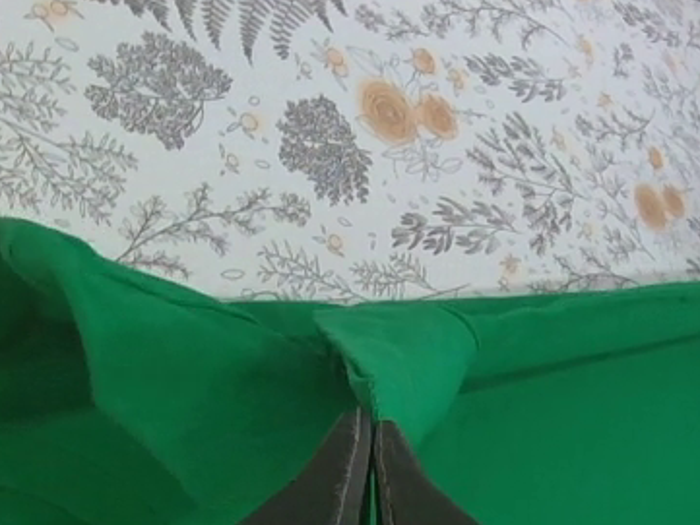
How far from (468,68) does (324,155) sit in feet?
0.508

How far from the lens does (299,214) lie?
0.382m

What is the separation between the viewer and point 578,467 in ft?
1.390

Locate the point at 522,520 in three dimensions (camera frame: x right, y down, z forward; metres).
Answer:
(0.091, 0.136, 0.388)

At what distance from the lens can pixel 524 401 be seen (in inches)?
16.24

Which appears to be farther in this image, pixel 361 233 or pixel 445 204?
pixel 445 204

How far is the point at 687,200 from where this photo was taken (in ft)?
2.087

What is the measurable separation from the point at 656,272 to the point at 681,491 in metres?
0.170

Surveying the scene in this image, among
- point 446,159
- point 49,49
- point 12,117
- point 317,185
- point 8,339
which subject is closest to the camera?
point 8,339

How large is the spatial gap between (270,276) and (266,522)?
10.66 inches

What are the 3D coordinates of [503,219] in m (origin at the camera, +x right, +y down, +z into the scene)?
(0.096, -0.026, 0.477)

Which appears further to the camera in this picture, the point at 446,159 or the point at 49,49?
the point at 446,159

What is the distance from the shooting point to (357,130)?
16.83 inches

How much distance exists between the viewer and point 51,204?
1.011 ft

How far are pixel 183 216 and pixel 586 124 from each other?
35.3 cm

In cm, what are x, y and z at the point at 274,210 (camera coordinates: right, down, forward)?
(-3.6, -2.5, 37.3)

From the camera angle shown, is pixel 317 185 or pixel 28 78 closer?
pixel 28 78

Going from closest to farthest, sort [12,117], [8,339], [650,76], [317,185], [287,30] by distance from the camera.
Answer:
[8,339], [12,117], [317,185], [287,30], [650,76]

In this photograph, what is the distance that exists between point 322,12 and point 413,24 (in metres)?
0.074

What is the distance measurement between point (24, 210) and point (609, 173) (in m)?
0.424

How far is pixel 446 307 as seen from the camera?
1.316 feet

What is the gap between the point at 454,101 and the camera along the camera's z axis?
48.8cm

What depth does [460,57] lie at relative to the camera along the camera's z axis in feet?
1.672
